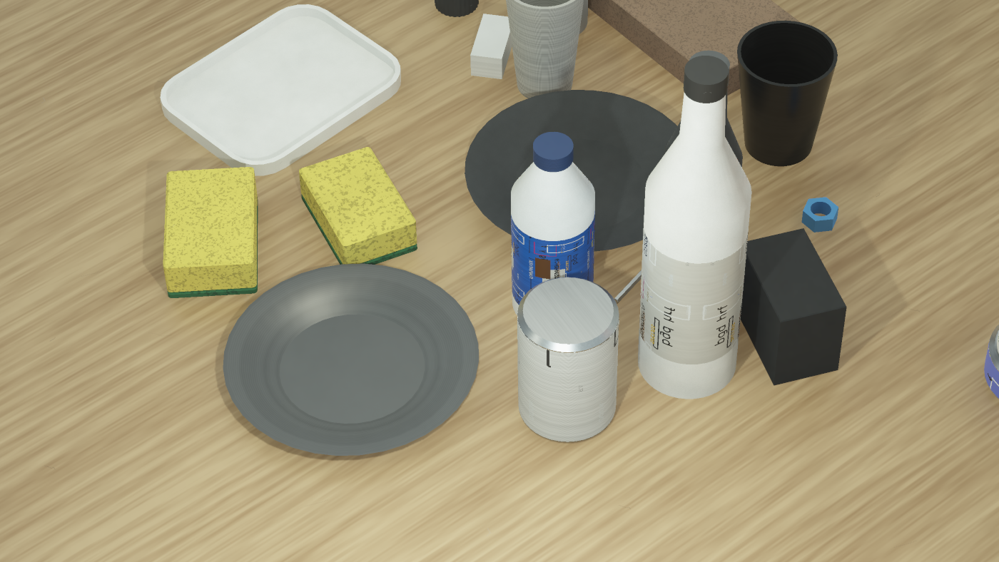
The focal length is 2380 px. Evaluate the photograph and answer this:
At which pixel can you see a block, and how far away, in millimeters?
(491,47), 2056 millimeters

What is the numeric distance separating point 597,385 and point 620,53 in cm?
44.2

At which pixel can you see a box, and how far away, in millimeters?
(791,307), 1775 millimeters

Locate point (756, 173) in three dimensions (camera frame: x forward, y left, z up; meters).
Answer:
(1.978, -0.214, 0.089)

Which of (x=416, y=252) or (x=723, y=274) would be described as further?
(x=416, y=252)

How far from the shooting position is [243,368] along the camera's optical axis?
71.66 inches

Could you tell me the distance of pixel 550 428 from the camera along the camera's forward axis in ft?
5.806

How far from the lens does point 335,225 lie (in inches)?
74.61

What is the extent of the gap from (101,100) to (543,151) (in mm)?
482

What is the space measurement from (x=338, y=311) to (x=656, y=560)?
34.0cm

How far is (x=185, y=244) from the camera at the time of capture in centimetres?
187.8

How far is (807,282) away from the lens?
1792mm

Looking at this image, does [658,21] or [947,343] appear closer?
[947,343]

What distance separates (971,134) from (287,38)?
1.969 feet

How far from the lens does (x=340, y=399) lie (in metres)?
1.810

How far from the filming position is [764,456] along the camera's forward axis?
69.74 inches

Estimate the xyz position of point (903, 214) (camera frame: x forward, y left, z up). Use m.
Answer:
(1.943, -0.330, 0.055)

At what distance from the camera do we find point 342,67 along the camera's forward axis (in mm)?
2071
